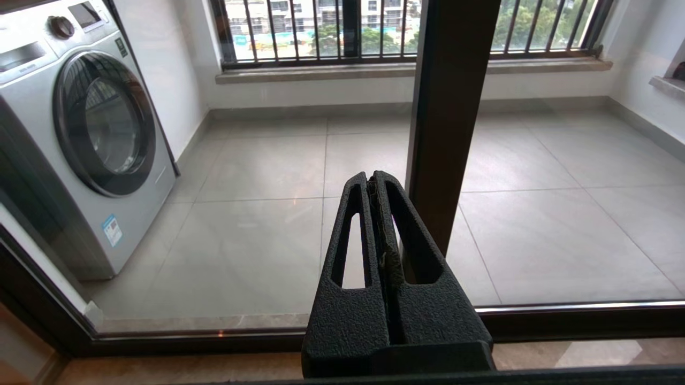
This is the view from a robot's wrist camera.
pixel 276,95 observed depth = 223.0 centimetres
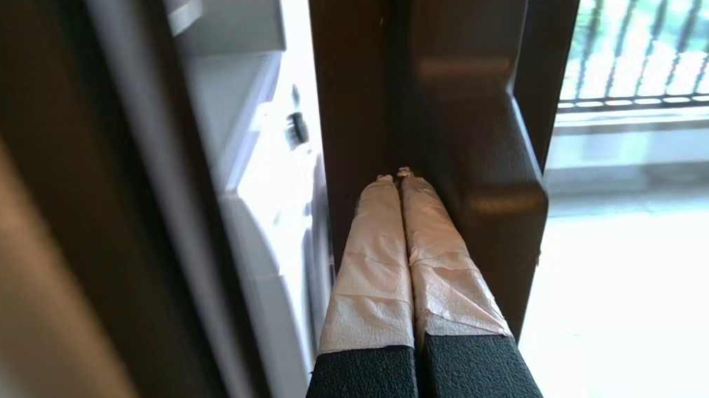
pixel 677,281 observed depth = 156.2 centimetres
